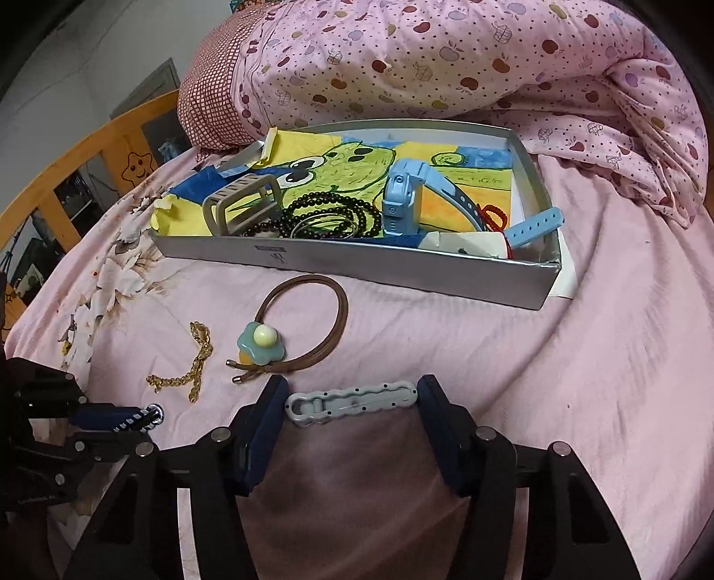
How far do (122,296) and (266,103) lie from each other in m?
0.315

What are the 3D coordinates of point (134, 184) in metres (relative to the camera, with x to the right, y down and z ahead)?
(-0.492, -0.288, 0.425)

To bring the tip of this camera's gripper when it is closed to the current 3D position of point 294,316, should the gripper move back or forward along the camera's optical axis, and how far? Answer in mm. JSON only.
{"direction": "forward", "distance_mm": 22}

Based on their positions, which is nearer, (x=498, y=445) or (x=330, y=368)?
(x=498, y=445)

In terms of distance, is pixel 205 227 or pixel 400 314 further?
pixel 205 227

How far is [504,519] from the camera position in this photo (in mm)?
42

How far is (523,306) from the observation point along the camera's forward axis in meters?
0.124

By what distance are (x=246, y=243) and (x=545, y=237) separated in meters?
0.181

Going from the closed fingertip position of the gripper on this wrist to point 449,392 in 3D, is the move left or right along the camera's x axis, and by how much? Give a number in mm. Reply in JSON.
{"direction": "right", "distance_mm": 40}

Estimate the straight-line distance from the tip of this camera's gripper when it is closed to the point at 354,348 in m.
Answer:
0.019

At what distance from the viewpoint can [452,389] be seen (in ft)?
0.357

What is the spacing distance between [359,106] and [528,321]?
0.328m

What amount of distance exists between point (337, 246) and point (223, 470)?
0.114m

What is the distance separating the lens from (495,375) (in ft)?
0.353

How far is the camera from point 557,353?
0.333 feet

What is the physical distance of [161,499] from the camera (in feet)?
0.157

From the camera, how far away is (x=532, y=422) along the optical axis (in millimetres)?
87

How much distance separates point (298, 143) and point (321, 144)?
3.6cm

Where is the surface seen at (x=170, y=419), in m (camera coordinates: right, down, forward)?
(-0.104, 0.062, 0.123)

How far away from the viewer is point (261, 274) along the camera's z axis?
18.1cm

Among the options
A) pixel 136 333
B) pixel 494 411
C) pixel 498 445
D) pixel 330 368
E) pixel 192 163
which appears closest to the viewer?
pixel 498 445

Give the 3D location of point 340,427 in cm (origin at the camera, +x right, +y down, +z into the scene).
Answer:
(-0.5, 4.9, 10.8)

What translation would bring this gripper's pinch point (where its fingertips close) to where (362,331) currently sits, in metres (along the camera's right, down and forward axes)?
(0.004, -0.026, 0.007)

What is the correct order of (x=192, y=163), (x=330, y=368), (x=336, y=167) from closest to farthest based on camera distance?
(x=330, y=368) < (x=336, y=167) < (x=192, y=163)

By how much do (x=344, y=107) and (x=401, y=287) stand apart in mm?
298

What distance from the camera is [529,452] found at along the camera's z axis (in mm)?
66

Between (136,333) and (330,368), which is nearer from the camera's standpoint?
(330,368)
